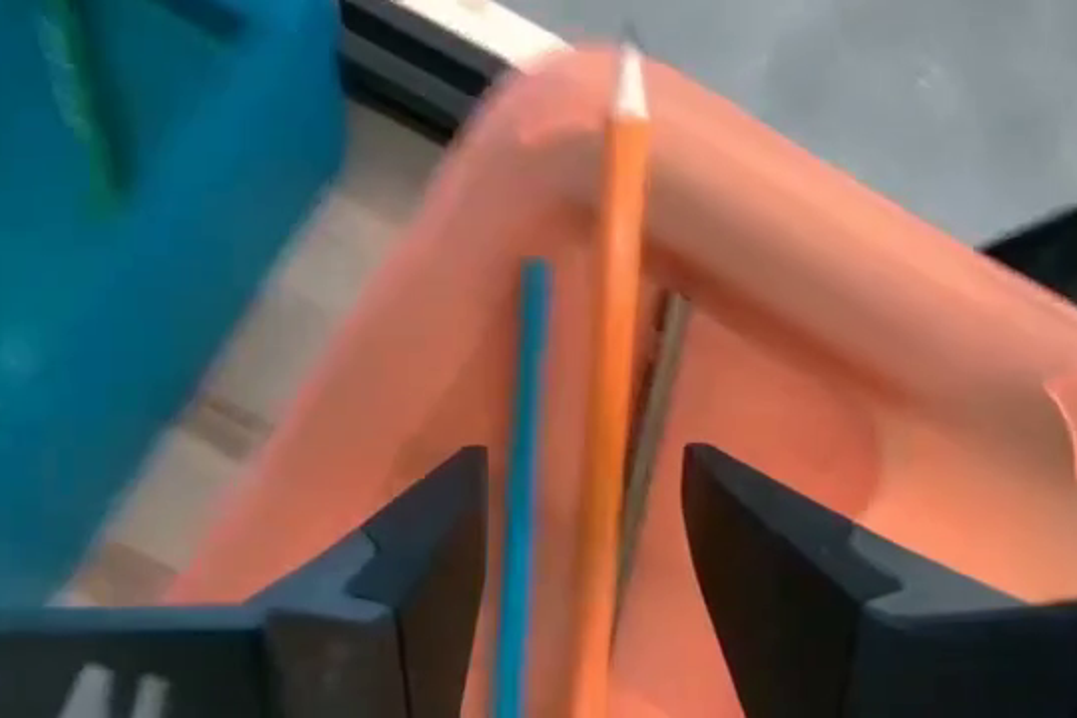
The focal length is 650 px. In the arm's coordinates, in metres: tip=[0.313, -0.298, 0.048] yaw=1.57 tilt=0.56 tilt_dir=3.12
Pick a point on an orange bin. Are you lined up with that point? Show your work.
Orange bin: at (820, 379)
Where the gripper would land: (572, 478)
Error right in the image ~ 0.064 m
Error up in the image ~ 0.026 m
Image right, in the arm's axes = (cos(yaw), sin(yaw)) = (cos(1.57), sin(1.57)) = (0.001, 1.000)
Image up, in the arm's axes = (-sin(yaw), cos(yaw)) = (-1.000, 0.001)
Move = error right * image right + error up * image up = 0.064 * (0.001, 1.000) + 0.026 * (-1.000, 0.001) = (-0.026, 0.064) m
Target = tip + move = (0.313, -0.298) + (-0.026, 0.064) = (0.287, -0.234) m
Length of the move = sqrt((-0.026)**2 + 0.064**2) = 0.069 m
Lined up (within 0.02 m)? 0.069 >= 0.02, so no
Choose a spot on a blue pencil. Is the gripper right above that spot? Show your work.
Blue pencil: at (521, 417)
Where the gripper would land: (572, 478)
Error right in the image ~ -0.013 m
Error up in the image ~ 0.015 m
Image right, in the arm's axes = (cos(yaw), sin(yaw)) = (cos(1.57), sin(1.57)) = (0.001, 1.000)
Image up, in the arm's axes = (-sin(yaw), cos(yaw)) = (-1.000, 0.001)
Move = error right * image right + error up * image up = -0.013 * (0.001, 1.000) + 0.015 * (-1.000, 0.001) = (-0.015, -0.013) m
Target = tip + move = (0.313, -0.298) + (-0.015, -0.013) = (0.298, -0.311) m
Length of the move = sqrt((-0.015)**2 + (-0.013)**2) = 0.01985 m
Lined up (within 0.02 m)? 0.01985 < 0.02, so yes
